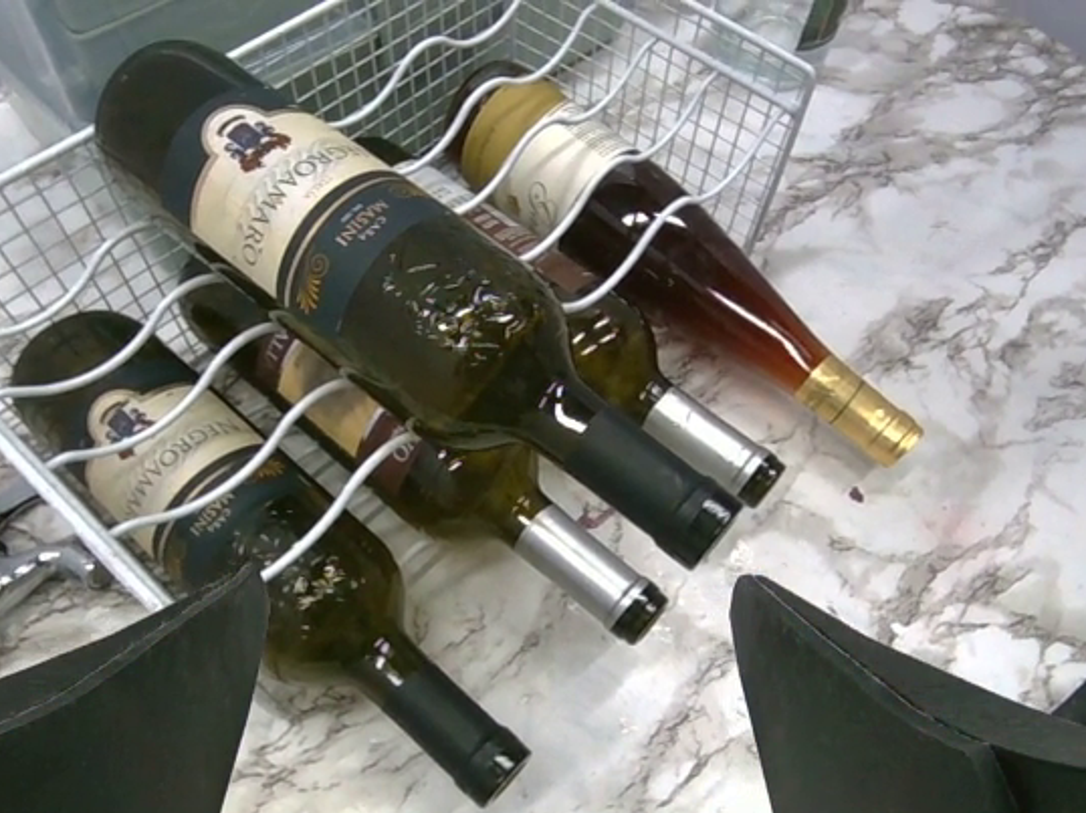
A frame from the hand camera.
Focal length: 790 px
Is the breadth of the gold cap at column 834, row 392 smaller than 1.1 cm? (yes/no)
no
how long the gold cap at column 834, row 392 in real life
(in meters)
That's around 0.063 m.
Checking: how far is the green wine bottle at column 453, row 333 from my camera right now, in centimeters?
I'd say 26.5 cm.
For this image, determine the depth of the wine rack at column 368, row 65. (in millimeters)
About 416 mm from the camera.
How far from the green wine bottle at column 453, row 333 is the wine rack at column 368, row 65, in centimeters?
It's about 23.7 cm.
